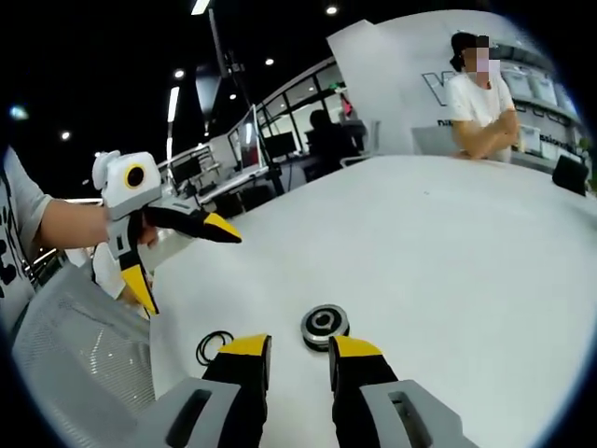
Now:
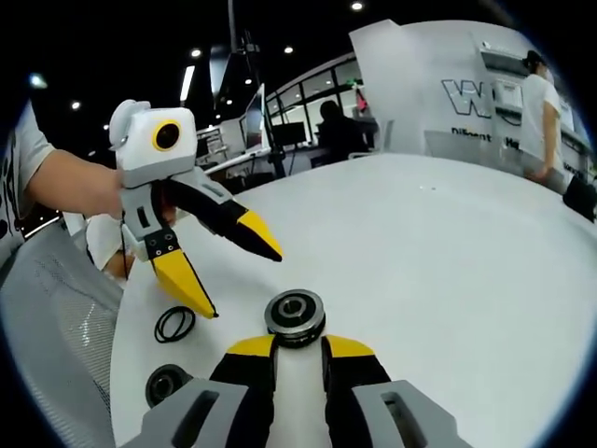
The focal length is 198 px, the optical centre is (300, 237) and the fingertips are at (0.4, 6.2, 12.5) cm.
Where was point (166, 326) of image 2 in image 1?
[207, 349]
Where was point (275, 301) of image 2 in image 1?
[308, 316]
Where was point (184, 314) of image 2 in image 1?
[223, 337]
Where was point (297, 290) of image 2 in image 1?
[324, 305]
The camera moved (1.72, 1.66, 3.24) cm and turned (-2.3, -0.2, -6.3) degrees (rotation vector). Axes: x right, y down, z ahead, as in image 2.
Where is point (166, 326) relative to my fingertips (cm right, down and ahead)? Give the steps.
In image 1: (207, 349)
Lens distortion: too large to triangulate
Depth ≈ 14.8 cm
Right of the camera ≈ -13.2 cm
Down from the camera ≈ 8.7 cm
From the fingertips = (right, down, depth) - fingertips = (-13.2, 8.7, 14.8) - (0.4, 6.2, 12.5) = (-13.6, 2.5, 2.3) cm
If I closed now, would that point be between the fingertips? no
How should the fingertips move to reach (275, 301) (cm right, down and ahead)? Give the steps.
In image 1: (308, 316)
Lens distortion: small
Without the rotation = (308, 316) rotated by (2.3, 0.2, 6.3) degrees = (300, 307)
Disparity in x = 300 - 275 = 25 px
Pixels from centre = 300 - 300 = 0 px
Depth = (focal length * move right - pixels from centre * move ahead) / disparity = (198 * 1.72 - 0 * 3.24) / 25 = (340.56 - 0) / 25 = 340.56 / 25 = 13.6 cm
Right of the camera ≈ -1.8 cm
Down from the camera ≈ 4.6 cm
From the fingertips = (right, down, depth) - fingertips = (-1.8, 4.6, 13.6) - (0.4, 6.2, 12.5) = (-2.2, -1.6, 1.1) cm
If I closed now, would that point be between the fingertips? maybe
